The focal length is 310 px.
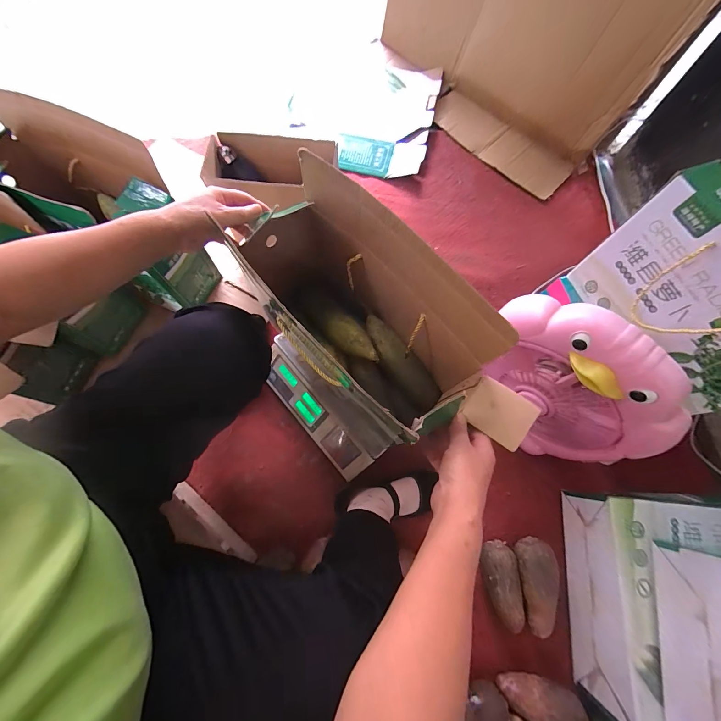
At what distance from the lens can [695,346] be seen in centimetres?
52.9

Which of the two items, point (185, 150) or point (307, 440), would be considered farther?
point (185, 150)

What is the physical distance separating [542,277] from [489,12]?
887 mm

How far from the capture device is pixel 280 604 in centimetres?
31.1

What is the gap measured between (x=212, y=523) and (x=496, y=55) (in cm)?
169.8

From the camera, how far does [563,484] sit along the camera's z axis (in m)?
0.716

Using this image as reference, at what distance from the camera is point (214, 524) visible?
64.9 cm

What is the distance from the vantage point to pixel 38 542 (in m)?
0.212

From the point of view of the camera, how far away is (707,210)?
466 millimetres

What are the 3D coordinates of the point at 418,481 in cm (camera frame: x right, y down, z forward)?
(12.2, 25.2, 65.5)

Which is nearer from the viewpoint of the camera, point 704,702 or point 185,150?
point 704,702

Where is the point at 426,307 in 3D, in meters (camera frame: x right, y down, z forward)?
(0.090, -0.073, 0.429)

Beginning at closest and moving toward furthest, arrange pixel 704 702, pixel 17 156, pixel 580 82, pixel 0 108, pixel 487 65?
pixel 704 702, pixel 0 108, pixel 17 156, pixel 580 82, pixel 487 65

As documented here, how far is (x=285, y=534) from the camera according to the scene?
67.5 cm

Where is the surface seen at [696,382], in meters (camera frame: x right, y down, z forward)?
(0.580, 0.038, 0.544)

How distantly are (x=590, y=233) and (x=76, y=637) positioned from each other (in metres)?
1.262

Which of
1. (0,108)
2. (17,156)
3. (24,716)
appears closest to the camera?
(24,716)

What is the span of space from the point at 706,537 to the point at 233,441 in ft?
3.068

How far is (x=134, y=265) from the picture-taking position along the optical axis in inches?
14.69

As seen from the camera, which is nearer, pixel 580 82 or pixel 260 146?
pixel 260 146

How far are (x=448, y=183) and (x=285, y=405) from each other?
821mm

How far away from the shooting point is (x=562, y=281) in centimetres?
72.5

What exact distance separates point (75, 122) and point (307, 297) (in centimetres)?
48.8
